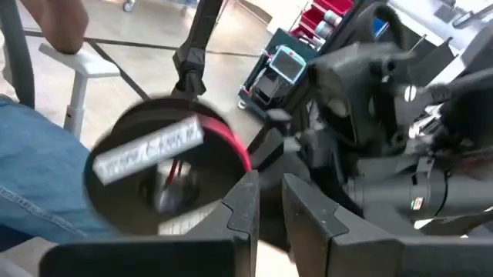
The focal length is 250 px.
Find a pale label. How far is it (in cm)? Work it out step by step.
Pixel: (155, 155)
Opposite edges: (95, 173), (202, 128)
Size in the image = sqrt((202 - 95)^2 + (173 - 128)^2) = 116 px
Actual size ≈ 4.4 cm
Depth = focal length * actual size / size in the image = 250 * 4.4 / 116 = 9.5 cm
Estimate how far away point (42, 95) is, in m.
1.417
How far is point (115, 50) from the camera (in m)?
2.187
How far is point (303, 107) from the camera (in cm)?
47.6
